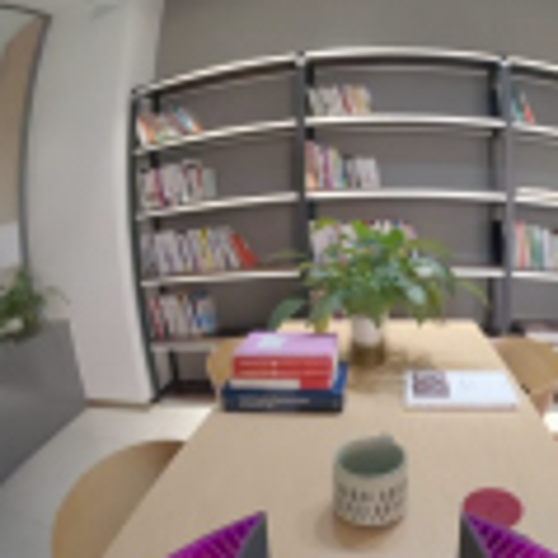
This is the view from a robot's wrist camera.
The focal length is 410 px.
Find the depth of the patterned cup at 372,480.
about 426 millimetres
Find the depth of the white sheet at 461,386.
about 795 millimetres
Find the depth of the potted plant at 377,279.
about 868 millimetres
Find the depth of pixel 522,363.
about 1154 millimetres
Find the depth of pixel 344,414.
about 768 millimetres
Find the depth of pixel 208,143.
about 2516 millimetres
